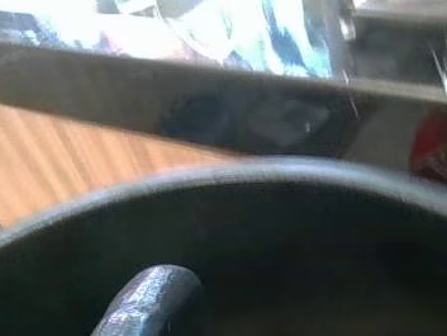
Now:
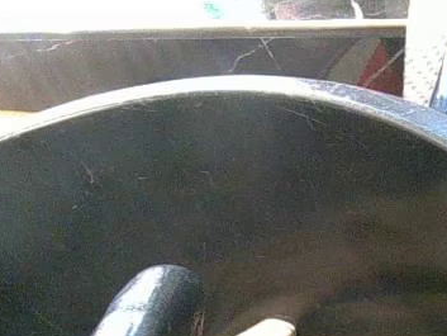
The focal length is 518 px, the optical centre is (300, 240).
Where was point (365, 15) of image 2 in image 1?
out of view
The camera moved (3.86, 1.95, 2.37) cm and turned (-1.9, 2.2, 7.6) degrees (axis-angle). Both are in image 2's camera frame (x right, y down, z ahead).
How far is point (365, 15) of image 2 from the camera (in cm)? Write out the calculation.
In image 1: out of view, so can't triangulate
Estimated depth: about 40.8 cm
